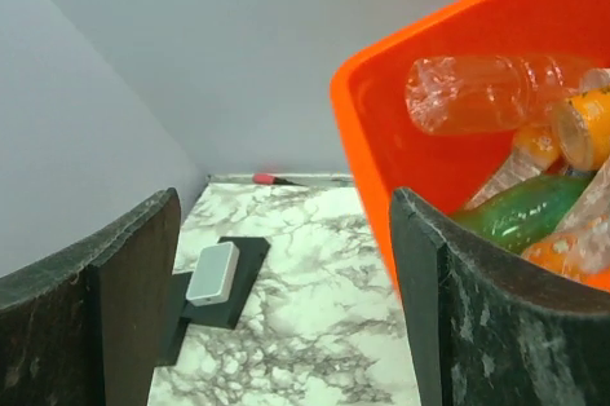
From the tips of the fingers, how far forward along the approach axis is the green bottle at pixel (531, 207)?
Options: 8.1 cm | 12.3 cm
12.3 cm
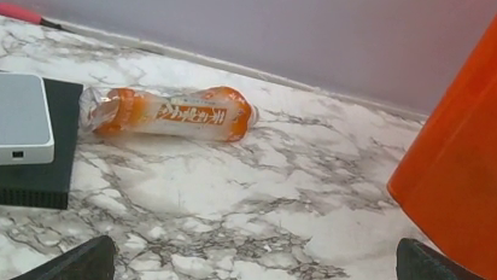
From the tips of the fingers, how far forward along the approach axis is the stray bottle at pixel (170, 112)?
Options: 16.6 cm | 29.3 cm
29.3 cm
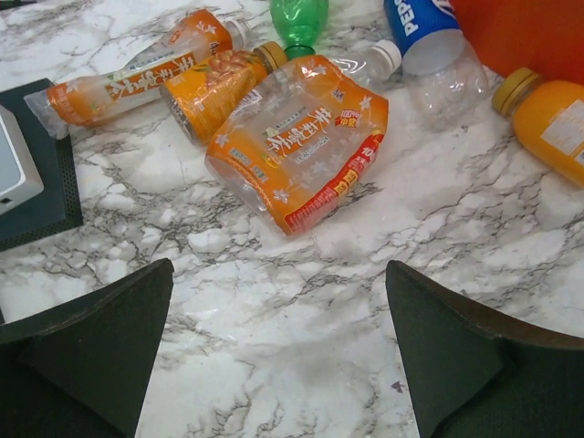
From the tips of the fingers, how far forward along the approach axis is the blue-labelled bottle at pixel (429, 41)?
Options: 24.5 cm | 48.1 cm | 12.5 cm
24.5 cm
